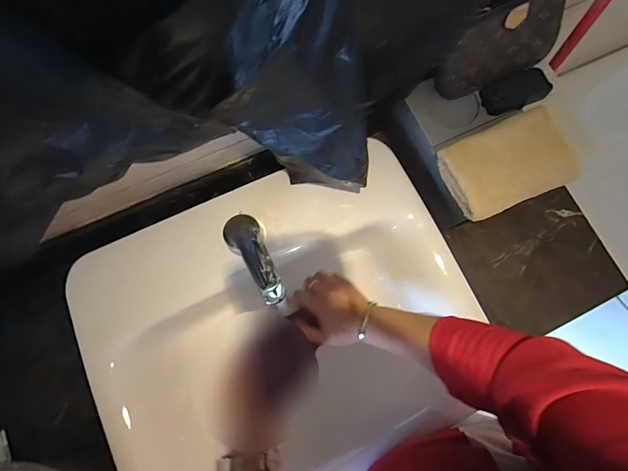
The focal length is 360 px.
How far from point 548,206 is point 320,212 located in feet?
1.434

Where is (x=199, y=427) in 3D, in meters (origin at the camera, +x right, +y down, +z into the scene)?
(-0.168, 0.279, 0.550)

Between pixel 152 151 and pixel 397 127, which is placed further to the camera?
pixel 397 127

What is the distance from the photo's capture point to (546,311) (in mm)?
657

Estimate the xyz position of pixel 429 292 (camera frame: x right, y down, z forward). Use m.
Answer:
(0.184, 0.089, 0.582)

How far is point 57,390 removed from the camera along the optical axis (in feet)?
1.945

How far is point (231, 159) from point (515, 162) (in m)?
0.427

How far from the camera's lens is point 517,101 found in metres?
0.575

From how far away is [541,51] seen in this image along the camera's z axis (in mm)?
564

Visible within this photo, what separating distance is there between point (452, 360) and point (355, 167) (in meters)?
0.249

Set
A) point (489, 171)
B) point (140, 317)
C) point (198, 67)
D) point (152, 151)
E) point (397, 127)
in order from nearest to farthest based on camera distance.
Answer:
point (198, 67)
point (152, 151)
point (489, 171)
point (140, 317)
point (397, 127)

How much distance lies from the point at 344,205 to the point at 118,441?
46.4cm

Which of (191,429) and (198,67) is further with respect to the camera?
(191,429)

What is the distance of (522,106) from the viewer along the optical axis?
0.576 m

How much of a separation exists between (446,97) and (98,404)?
0.671 meters

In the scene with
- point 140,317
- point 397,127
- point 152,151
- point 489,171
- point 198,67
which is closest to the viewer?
point 198,67

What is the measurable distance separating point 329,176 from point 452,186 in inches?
7.12

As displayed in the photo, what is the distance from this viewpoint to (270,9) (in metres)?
0.271

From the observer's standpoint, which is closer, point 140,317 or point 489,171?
point 489,171

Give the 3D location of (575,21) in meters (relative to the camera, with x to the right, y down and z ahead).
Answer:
(0.467, -0.381, 0.623)

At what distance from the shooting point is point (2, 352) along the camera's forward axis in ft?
1.986

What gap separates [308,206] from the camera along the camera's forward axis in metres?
0.627

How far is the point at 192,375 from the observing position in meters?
0.572
